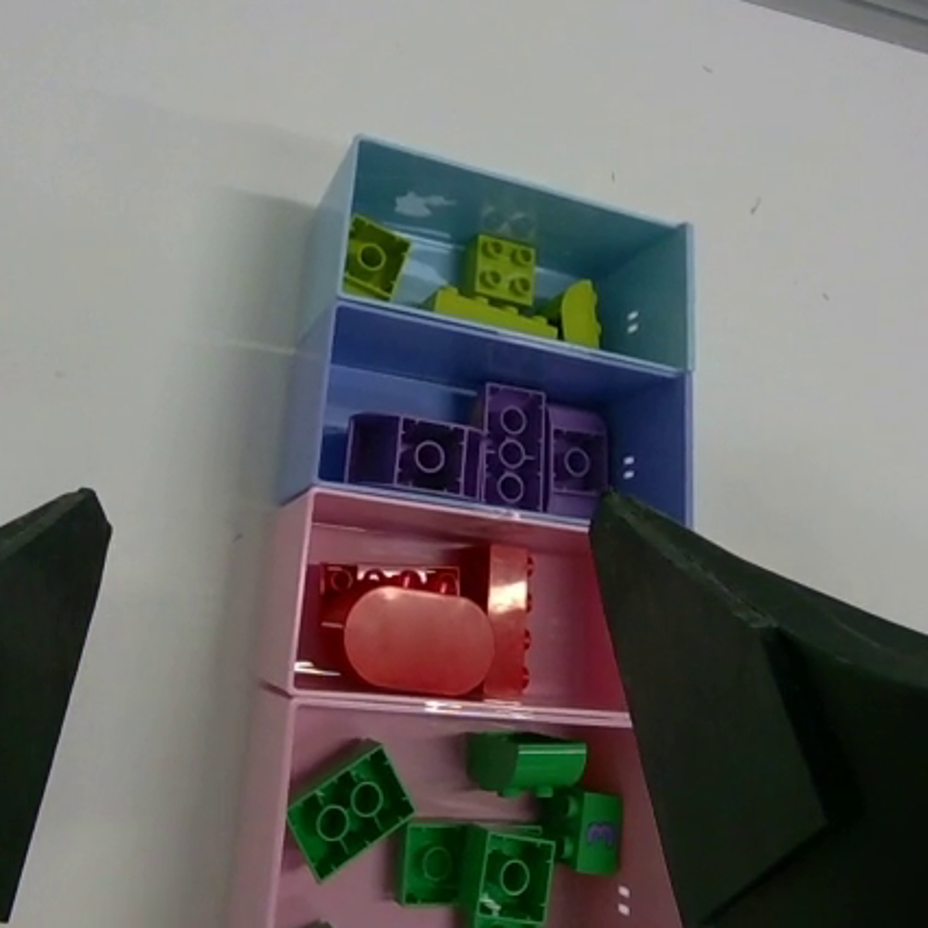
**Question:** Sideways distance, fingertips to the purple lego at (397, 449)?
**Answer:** 1.4 cm right

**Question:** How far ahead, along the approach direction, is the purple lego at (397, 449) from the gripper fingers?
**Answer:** 13.3 cm

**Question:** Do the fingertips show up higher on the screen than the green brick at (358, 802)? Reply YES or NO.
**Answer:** YES

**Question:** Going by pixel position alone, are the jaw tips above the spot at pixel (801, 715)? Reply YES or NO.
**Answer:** YES

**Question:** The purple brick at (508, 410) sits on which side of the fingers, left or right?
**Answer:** Right

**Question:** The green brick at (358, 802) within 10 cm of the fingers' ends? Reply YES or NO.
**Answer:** NO

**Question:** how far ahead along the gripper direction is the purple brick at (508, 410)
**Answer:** 17.4 cm

